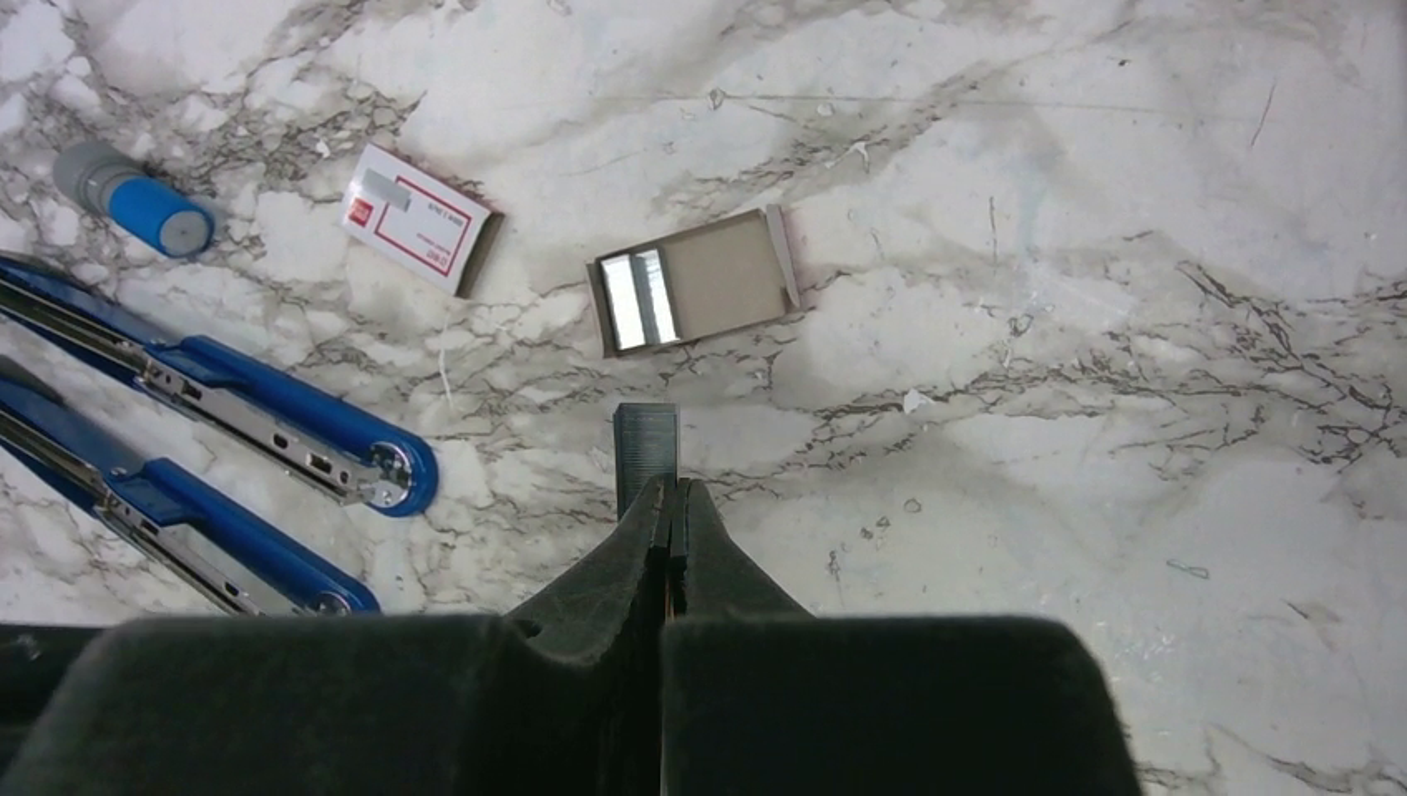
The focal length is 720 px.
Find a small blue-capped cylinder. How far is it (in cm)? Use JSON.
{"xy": [100, 178], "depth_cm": 32.4}
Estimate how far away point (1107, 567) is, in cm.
23.7
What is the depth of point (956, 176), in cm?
24.6
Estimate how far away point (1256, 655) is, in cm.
22.6
